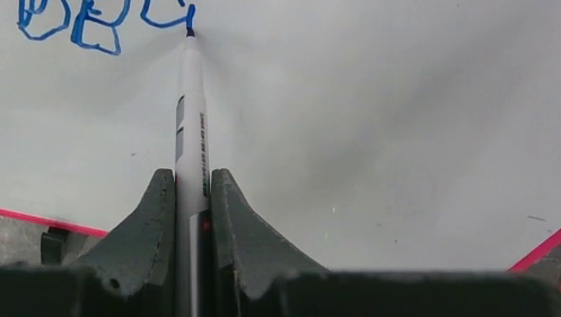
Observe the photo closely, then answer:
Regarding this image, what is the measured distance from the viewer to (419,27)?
17.5cm

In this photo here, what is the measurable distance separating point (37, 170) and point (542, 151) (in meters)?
0.243

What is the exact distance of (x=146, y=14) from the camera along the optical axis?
0.172 metres

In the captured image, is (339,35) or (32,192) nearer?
(339,35)

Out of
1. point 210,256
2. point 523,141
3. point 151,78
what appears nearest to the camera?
point 210,256

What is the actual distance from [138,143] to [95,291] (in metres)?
0.207

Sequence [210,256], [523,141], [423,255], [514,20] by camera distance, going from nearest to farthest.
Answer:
[210,256]
[514,20]
[523,141]
[423,255]

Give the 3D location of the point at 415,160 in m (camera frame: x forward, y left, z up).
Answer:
(0.229, -0.059, 0.000)

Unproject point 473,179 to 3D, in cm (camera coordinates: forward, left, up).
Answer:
(23.7, -8.6, -0.9)

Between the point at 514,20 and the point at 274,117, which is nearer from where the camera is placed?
the point at 514,20

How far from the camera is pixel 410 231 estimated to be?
27.1 cm

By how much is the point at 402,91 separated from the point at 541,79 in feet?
0.157

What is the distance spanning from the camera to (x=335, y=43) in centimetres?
18.1

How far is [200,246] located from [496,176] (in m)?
0.185

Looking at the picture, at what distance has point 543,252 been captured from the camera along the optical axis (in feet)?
0.917

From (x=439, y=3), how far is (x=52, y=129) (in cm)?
17.8

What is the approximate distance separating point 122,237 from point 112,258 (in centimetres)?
1.2

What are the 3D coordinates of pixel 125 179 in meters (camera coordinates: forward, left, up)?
(0.253, 0.083, -0.012)

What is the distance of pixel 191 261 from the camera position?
8.6cm

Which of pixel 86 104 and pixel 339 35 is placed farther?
pixel 86 104

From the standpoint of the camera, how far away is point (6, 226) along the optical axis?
0.997ft

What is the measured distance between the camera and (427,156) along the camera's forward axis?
0.226m

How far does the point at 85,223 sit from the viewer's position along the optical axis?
11.40 inches
